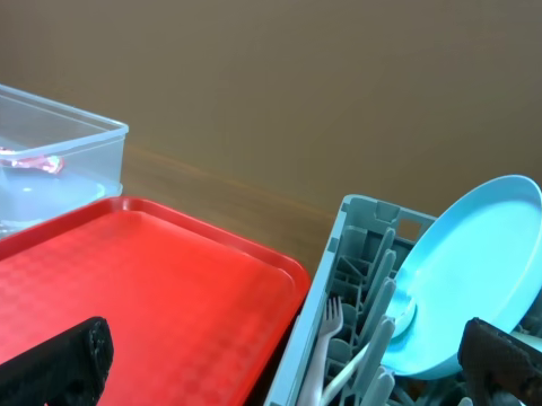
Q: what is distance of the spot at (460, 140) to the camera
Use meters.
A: 0.531 m
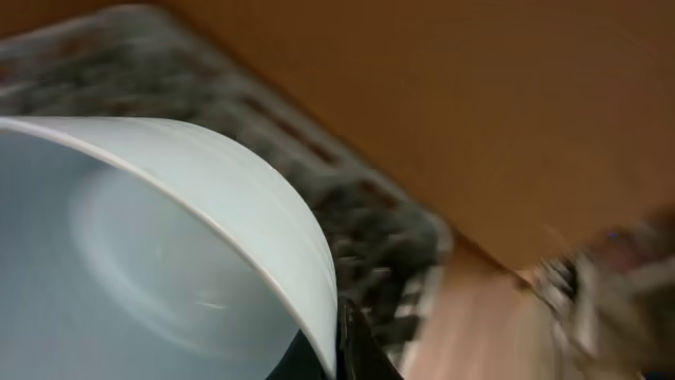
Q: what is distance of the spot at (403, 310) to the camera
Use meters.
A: 0.369 m
